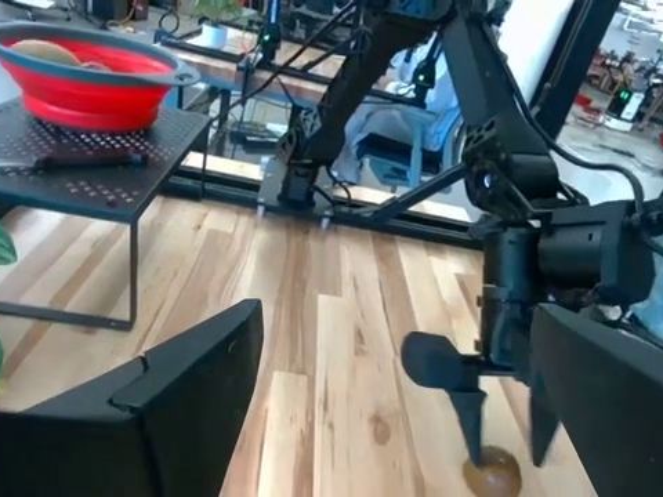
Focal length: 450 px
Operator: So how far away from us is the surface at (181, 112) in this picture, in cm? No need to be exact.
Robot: 65 centimeters
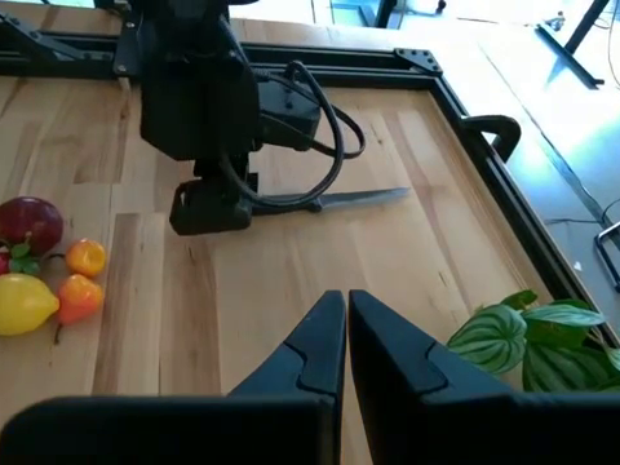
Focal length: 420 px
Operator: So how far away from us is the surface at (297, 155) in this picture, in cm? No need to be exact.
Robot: 48 centimeters
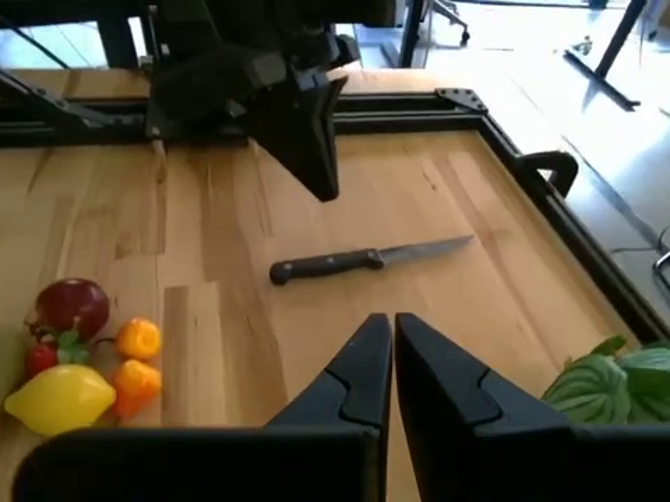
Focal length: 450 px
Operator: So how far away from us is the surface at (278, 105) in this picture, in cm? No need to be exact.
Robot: 26 centimeters
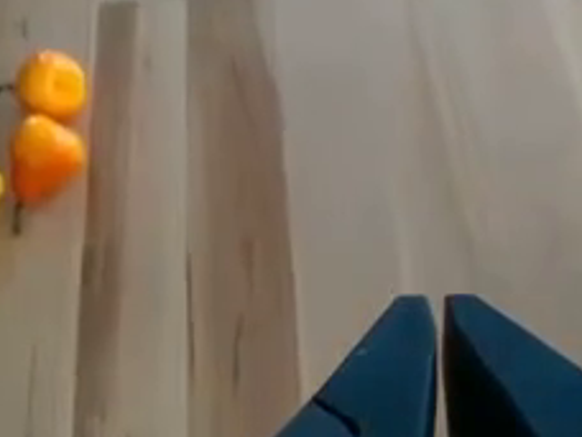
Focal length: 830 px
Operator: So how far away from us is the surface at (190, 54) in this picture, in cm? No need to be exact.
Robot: 40 centimeters
